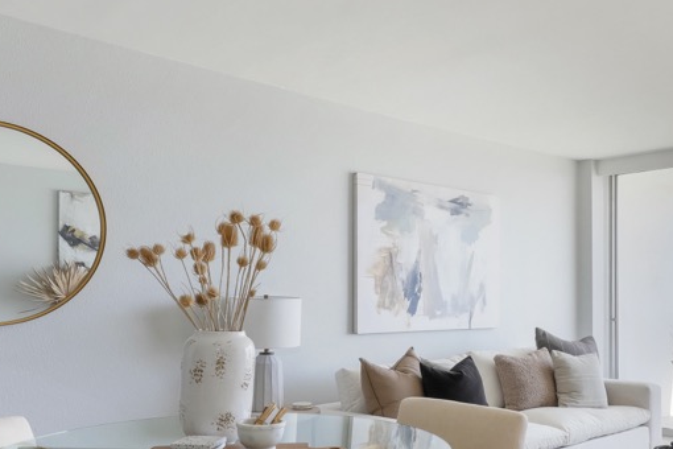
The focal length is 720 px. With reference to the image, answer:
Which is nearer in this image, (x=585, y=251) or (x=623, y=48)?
(x=623, y=48)

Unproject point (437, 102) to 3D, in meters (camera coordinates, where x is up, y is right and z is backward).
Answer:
(0.73, 0.63, -4.33)

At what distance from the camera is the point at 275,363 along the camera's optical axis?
325 cm

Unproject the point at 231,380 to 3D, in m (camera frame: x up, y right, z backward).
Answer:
(-0.45, -0.28, -2.14)

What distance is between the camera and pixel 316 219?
436 centimetres

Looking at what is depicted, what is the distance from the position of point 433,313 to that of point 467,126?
130 centimetres

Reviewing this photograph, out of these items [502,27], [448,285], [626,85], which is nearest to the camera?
[502,27]

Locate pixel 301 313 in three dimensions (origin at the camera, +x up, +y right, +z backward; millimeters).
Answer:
(-511, -164, -4145)

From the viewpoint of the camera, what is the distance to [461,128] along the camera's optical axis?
16.2 ft

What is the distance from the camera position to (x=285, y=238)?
422cm

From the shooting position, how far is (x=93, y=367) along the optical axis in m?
3.58

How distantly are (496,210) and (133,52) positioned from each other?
2.66 meters

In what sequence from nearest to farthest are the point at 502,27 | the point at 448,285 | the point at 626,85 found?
the point at 502,27, the point at 626,85, the point at 448,285

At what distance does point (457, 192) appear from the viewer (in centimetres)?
503

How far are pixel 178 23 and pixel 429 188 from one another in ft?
6.72

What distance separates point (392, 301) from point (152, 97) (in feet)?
5.96

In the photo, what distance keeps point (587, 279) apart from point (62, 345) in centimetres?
399

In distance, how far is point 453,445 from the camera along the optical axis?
2.36 meters

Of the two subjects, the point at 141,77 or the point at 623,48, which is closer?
the point at 623,48

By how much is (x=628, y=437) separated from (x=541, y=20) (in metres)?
2.74

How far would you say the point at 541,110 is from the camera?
173 inches

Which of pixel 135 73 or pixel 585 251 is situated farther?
pixel 585 251

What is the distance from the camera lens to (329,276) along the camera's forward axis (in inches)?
173
